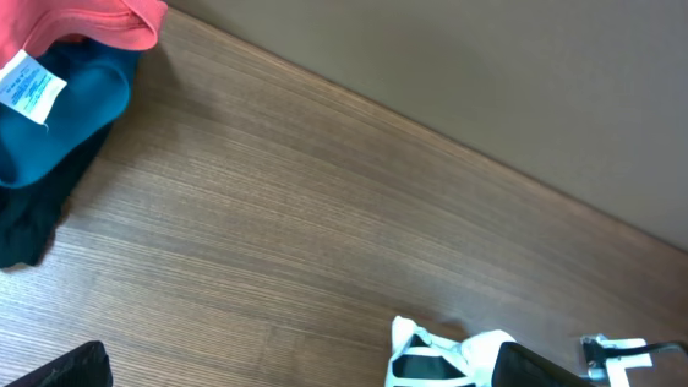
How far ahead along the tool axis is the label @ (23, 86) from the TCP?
Estimated 190 mm.
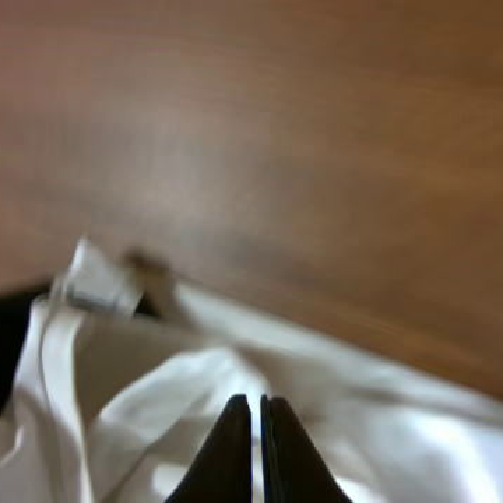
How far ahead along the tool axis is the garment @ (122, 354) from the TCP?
Estimated 77 mm.
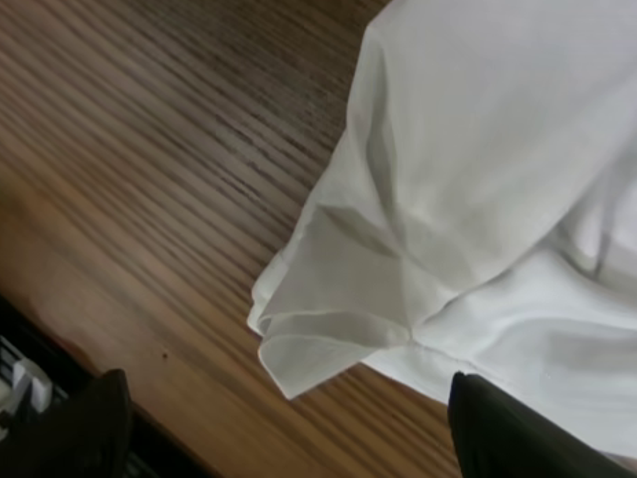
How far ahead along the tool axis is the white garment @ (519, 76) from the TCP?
Estimated 41 mm.
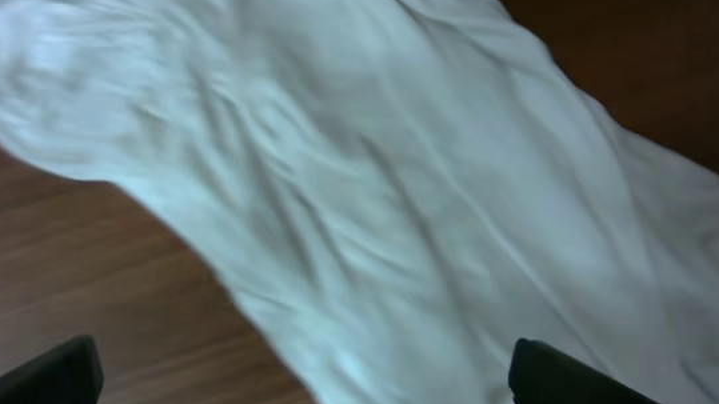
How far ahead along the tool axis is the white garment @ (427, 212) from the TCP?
Estimated 103 mm.
